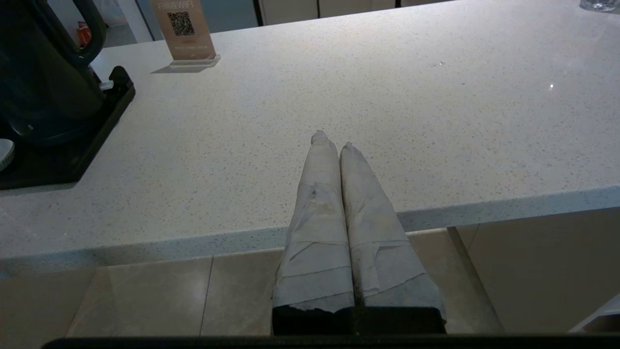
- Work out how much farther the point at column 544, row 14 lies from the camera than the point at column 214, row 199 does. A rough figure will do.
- 0.21 m.
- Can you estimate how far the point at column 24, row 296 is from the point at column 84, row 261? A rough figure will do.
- 1.00 m.
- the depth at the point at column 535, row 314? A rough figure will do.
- 0.84 m.
